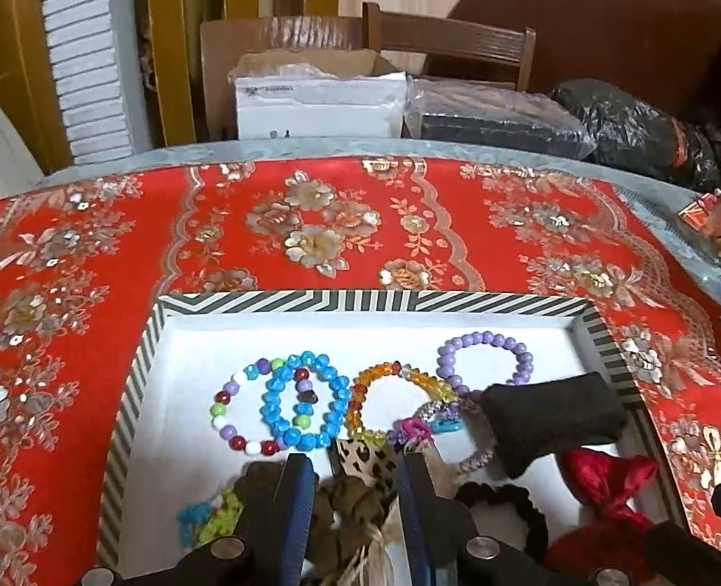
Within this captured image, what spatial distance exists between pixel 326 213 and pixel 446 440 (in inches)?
10.10

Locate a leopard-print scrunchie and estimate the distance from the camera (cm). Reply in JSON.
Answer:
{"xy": [349, 558], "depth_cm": 17.3}

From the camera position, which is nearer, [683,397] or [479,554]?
[479,554]

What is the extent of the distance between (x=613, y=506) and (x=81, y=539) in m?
0.316

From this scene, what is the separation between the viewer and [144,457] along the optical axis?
217 millimetres

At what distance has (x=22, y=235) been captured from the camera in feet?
1.277

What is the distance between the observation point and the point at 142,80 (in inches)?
37.98

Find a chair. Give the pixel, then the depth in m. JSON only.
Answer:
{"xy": [448, 41], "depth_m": 0.793}

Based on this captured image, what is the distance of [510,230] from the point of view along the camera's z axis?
43.5cm

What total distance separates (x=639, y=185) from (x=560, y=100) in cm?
23.8

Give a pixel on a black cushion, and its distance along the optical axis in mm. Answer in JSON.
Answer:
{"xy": [550, 421], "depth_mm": 233}

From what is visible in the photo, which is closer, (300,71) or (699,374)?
(699,374)

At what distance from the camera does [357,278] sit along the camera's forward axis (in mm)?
357

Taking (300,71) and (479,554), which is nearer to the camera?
(479,554)

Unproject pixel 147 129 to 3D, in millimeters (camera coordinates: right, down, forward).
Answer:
(-588, -477, 1048)

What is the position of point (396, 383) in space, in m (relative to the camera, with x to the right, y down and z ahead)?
(0.024, 0.059, 0.279)

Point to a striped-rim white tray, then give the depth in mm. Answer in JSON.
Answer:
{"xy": [357, 303], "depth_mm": 295}

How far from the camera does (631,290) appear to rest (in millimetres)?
387

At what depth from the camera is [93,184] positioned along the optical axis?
1.428ft

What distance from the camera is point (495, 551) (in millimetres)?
69

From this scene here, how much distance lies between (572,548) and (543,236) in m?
0.329

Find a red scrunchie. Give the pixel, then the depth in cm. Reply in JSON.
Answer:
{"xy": [610, 487], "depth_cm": 21.3}
